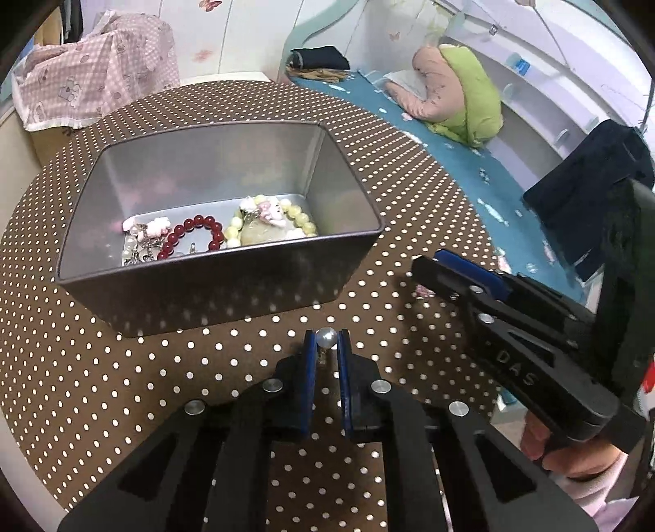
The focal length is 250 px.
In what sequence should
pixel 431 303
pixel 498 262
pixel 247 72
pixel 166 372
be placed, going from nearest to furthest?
pixel 166 372 < pixel 431 303 < pixel 498 262 < pixel 247 72

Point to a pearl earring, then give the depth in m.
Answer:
[328,338], 0.118 m

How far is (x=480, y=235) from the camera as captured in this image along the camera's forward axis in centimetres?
24.9

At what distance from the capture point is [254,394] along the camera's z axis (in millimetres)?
75

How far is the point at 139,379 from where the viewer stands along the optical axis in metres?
0.103

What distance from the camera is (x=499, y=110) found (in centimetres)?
101.2

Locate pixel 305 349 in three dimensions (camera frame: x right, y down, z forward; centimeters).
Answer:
(-1.0, 3.2, 10.6)

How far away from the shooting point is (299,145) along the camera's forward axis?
153 mm

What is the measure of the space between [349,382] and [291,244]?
2.10 inches

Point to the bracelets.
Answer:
(197,237)

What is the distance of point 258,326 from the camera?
14.1 centimetres

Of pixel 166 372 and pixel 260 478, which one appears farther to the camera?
pixel 166 372

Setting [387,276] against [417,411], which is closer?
[417,411]

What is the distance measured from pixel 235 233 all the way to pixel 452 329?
17.2cm

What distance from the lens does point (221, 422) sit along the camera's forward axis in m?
0.064

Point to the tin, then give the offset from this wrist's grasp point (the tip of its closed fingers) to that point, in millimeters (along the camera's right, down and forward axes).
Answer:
(348, 262), offset (10, -41, -10)

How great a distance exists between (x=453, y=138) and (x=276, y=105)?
51.83 inches

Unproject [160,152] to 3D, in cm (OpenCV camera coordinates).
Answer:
(-10.1, -7.3, 11.4)

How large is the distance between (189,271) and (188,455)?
6.2cm

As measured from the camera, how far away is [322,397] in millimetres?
129
